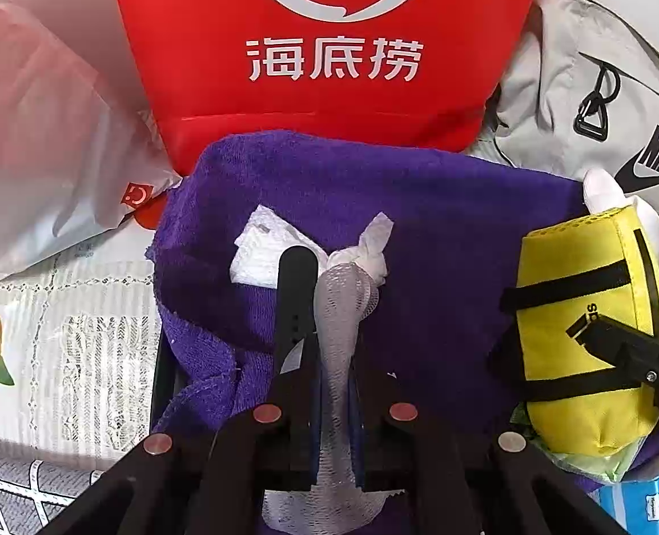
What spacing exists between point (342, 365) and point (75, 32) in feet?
0.762

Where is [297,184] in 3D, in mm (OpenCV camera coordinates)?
(-19, -50, 210)

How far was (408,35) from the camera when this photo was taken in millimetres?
155

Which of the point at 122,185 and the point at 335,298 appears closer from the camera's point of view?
the point at 335,298

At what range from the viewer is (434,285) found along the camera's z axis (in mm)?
200

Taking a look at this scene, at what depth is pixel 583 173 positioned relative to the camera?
0.731 feet

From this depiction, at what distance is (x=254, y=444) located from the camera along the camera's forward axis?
0.070 meters

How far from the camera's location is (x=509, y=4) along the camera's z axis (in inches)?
5.32

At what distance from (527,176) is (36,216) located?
0.319 meters

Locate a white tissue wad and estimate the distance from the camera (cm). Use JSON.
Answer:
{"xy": [269, 247], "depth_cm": 18.5}

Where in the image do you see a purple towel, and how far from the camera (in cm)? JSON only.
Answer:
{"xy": [429, 230], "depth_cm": 21.8}

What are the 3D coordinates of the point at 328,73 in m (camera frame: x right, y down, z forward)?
(-0.001, -0.107, 0.174)

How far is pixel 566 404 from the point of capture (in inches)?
4.79

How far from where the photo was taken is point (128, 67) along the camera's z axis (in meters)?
0.167

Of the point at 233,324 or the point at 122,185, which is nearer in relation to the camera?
the point at 233,324

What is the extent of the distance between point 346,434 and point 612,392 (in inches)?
4.60

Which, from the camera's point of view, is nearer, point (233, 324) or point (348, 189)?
point (233, 324)

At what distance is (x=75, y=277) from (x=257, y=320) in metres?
0.131

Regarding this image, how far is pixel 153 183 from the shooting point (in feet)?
0.718

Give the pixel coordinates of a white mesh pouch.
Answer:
(340, 333)
